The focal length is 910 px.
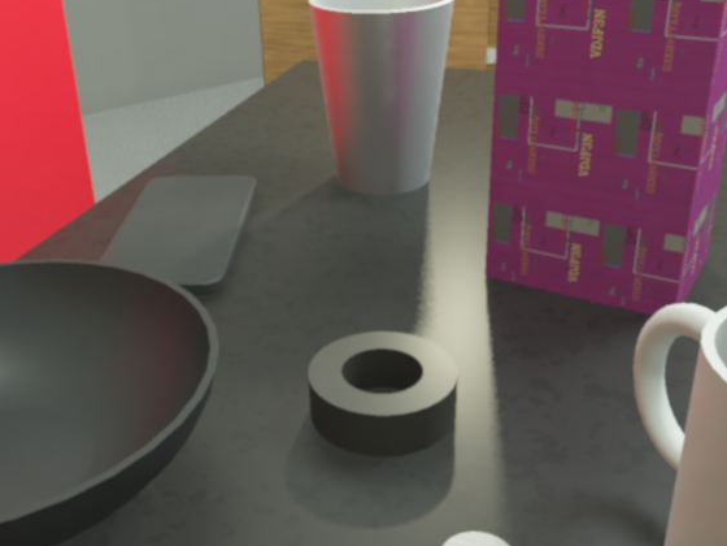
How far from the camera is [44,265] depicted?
1.263 feet

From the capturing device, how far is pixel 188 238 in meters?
0.493

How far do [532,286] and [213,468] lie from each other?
19.3 cm

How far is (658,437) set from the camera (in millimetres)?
310

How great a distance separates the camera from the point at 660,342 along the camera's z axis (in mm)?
301

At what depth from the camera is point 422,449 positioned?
0.343 metres

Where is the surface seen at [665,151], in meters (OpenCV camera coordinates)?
(0.127, -0.051, 0.393)

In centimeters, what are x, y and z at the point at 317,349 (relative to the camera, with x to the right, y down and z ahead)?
(-2.1, 3.4, 40.7)

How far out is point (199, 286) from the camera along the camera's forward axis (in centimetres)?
44.9

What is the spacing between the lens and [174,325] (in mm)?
362

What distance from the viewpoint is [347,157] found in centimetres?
55.8
